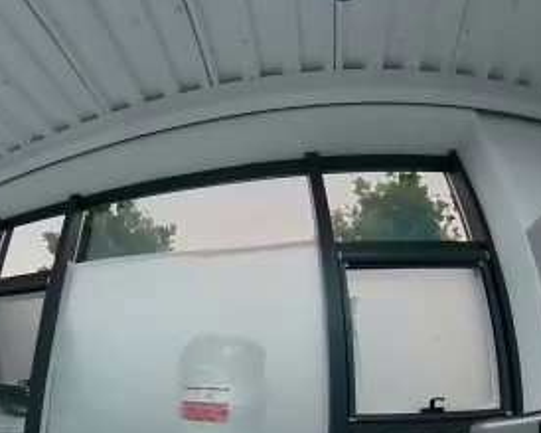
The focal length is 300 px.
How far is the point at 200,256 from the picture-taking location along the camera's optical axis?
66.43 inches

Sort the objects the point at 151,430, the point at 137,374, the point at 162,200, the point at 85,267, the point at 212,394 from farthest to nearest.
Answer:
the point at 162,200
the point at 85,267
the point at 137,374
the point at 151,430
the point at 212,394

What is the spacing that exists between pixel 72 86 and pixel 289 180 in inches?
57.65

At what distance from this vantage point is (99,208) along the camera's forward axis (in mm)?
2021

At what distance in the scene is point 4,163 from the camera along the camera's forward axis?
5.928 ft

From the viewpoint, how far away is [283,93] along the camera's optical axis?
1760mm

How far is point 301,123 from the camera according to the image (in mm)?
1867

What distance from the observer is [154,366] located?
4.332 ft

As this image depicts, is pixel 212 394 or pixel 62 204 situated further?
pixel 62 204

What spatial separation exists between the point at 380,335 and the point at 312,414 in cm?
48.8

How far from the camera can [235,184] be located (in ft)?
6.626

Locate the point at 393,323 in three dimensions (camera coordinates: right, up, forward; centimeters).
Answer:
(61.4, -46.8, 141.7)

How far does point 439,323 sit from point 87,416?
192.1 centimetres

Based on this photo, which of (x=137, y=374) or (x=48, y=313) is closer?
(x=137, y=374)

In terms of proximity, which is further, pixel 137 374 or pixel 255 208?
pixel 255 208

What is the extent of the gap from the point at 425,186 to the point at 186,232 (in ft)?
4.928

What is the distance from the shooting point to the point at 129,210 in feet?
6.507

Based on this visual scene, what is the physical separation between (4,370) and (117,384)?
102.3 centimetres

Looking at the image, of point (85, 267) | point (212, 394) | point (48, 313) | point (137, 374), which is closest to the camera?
point (212, 394)

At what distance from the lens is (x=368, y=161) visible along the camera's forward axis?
79.21 inches

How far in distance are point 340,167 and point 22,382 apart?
2478 mm

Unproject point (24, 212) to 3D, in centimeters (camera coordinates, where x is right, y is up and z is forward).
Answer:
(-198.4, 18.5, 200.3)

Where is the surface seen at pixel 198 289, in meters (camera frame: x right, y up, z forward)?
(-0.379, -0.386, 1.567)
